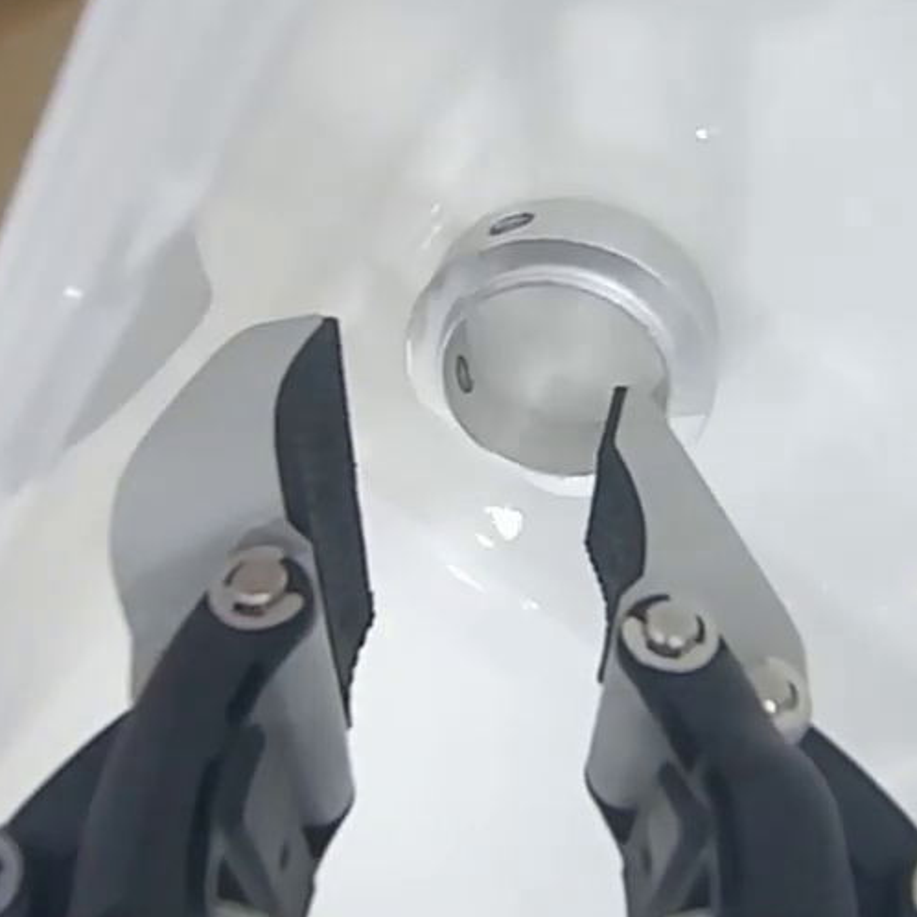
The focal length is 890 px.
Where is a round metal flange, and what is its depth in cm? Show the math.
Position in the image: (558, 304)
Edges: (443, 261), (704, 418)
Size in the image = √((704 − 443)² + (418 − 261)²) = 305 px
True size ≈ 5.0 cm
Distance from the camera = focal length × true size ÷ size in the image = 890 × 5.0 ÷ 305 = 14.6 cm
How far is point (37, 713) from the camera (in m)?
0.276
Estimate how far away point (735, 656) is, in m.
0.090
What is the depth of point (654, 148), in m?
0.131
